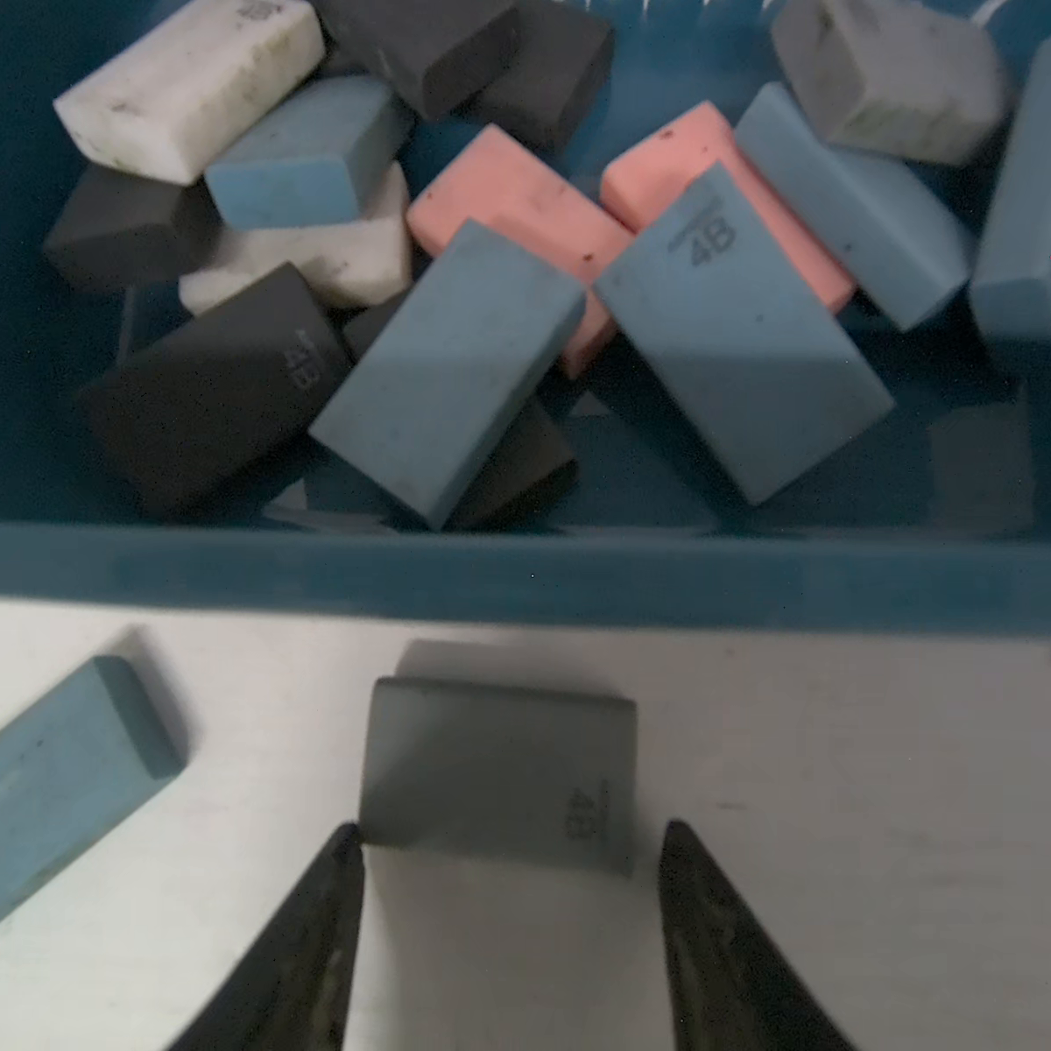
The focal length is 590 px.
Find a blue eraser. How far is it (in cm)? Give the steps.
Location: (746, 348)
Opposite edges: (654, 222), (825, 456)
Size in the image = √((825 − 654)² + (456 − 222)²) = 290 px
Real size ≈ 4.2 cm
Depth = focal length × real size / size in the image = 590 × 4.2 / 290 = 8.5 cm
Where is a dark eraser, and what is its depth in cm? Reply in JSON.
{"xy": [133, 231], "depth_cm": 9.9}
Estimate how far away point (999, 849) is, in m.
0.092
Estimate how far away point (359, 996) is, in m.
0.097
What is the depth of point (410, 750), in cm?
9.5
